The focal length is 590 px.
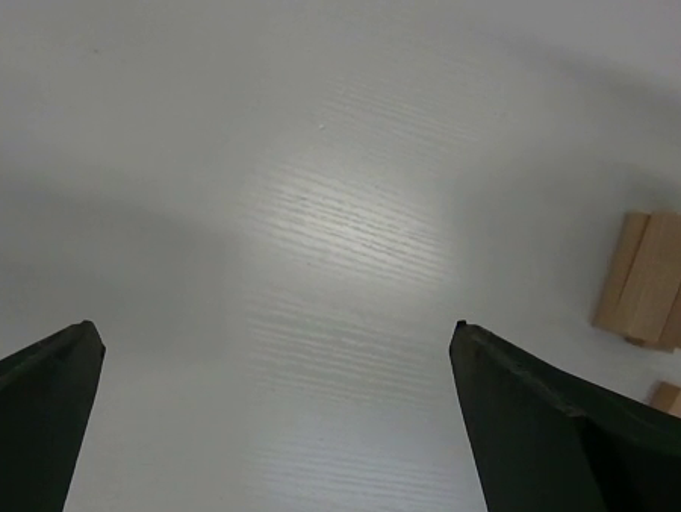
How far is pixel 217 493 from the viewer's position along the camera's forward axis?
1.060 feet

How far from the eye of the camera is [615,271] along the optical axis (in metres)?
0.37

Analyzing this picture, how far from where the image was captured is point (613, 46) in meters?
0.36

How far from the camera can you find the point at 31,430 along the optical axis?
109 millimetres

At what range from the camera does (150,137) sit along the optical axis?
29.1cm

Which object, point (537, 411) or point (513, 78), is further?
point (513, 78)

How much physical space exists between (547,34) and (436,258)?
5.60 inches

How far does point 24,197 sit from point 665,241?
1.149 feet

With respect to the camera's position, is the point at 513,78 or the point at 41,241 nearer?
the point at 41,241

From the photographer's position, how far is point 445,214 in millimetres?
342

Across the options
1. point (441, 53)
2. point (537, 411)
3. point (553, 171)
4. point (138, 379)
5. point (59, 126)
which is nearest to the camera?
point (537, 411)

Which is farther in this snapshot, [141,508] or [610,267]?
[610,267]

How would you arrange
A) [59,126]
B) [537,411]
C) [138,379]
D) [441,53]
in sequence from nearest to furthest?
[537,411] < [59,126] < [138,379] < [441,53]

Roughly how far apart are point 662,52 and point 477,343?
320 millimetres

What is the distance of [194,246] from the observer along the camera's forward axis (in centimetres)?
30.3

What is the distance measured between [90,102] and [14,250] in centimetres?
8.1

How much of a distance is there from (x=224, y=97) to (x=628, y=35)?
0.24 meters

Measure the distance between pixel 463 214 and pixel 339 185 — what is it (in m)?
0.08

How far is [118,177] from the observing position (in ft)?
0.95

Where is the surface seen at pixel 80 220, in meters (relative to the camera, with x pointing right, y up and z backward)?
(-0.129, 0.018, -0.286)

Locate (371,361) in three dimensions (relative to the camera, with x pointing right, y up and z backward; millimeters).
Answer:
(17, -60, -339)

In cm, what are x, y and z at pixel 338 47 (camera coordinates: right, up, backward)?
(-0.2, 10.9, -31.3)

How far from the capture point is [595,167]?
0.37m
